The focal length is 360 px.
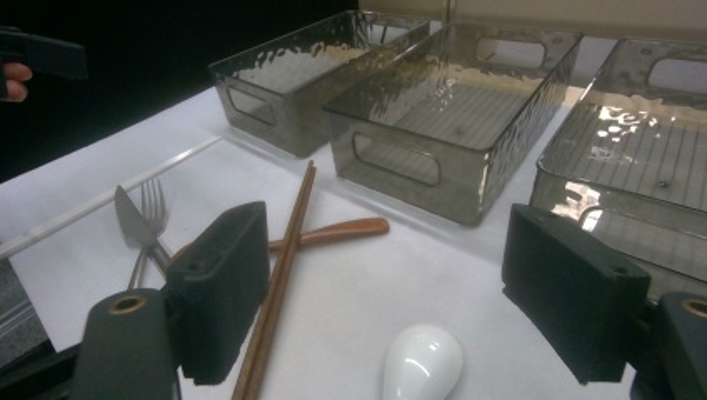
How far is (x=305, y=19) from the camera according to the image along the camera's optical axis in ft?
2.431

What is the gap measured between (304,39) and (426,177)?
1.014 feet

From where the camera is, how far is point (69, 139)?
1.835ft

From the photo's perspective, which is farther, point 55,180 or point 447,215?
point 55,180

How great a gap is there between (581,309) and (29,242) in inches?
17.83

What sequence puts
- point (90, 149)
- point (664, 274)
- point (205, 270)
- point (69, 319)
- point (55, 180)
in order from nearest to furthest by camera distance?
point (205, 270), point (664, 274), point (69, 319), point (55, 180), point (90, 149)

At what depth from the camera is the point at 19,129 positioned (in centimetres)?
53.2

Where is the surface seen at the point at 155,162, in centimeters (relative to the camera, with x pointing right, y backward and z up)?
(-23.6, -43.1, 4.5)

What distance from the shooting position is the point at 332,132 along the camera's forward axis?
332mm

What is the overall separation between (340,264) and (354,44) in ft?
1.433

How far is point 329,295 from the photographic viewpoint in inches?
10.46

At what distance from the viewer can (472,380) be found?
21.0 centimetres

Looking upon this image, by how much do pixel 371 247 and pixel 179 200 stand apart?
21.1cm

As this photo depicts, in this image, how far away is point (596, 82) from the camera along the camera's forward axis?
315 millimetres

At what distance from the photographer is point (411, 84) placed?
1.405ft

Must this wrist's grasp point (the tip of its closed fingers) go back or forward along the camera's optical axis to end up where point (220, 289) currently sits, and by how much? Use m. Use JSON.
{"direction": "back", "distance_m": 0.050}

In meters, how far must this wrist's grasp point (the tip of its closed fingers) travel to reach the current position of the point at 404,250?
0.182

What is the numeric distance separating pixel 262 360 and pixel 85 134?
53.7 cm

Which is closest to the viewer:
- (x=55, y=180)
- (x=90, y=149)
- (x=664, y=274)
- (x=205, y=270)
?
(x=205, y=270)

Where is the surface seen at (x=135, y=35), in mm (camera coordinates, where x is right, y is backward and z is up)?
(-331, -548, 250)

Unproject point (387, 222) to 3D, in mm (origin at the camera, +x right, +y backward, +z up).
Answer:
(29, -308, -19)

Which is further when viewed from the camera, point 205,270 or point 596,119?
point 596,119

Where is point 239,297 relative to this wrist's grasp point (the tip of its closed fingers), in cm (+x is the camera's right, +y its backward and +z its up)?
(-3.1, 4.1, -1.3)

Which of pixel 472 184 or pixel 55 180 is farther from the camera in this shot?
pixel 55 180

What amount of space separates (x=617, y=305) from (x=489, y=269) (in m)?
0.211

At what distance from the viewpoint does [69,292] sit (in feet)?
0.975

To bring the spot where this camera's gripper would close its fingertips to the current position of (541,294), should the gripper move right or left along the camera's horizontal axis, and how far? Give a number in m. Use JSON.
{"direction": "right", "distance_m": 0.034}
